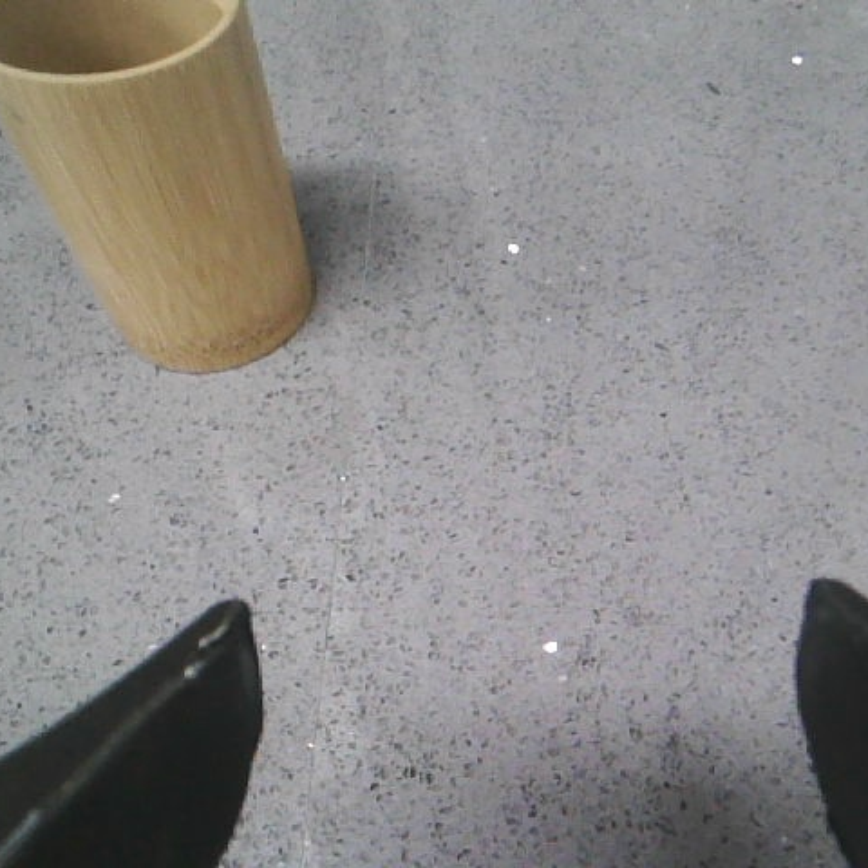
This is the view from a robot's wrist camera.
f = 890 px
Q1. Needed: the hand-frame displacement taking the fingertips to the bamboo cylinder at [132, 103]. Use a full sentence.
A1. The gripper-frame move from the fingertips to the bamboo cylinder at [132, 103] is 10.7 centimeters to the left, 6.4 centimeters up and 15.3 centimeters forward.

